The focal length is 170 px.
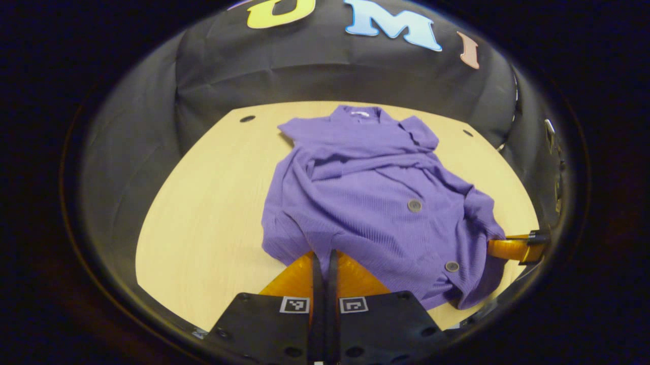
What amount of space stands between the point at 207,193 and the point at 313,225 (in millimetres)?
249

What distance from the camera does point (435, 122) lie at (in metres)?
0.499

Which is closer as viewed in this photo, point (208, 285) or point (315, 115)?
point (208, 285)

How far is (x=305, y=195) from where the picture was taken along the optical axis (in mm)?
245

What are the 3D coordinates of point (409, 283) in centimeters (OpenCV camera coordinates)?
(10.3, 13.2, 14.2)

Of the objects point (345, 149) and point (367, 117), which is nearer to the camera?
point (345, 149)

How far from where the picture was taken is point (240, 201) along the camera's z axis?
0.867ft

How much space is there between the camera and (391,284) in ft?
0.468

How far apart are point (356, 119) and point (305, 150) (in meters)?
0.248

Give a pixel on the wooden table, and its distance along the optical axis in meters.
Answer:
(203,203), 0.262 meters

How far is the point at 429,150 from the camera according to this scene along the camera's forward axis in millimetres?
300

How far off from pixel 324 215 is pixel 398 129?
0.322 metres

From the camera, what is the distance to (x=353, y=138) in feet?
1.083

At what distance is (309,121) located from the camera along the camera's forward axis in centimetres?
39.8

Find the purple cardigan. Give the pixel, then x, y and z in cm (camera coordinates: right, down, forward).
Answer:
(365, 203), at (6.5, 2.9, 24.5)

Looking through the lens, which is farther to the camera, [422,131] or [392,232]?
[422,131]

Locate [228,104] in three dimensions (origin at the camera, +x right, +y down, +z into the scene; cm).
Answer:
(-46.9, -46.2, 60.1)

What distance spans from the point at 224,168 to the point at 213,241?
0.668 ft

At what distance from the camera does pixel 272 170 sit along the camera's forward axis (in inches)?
12.46
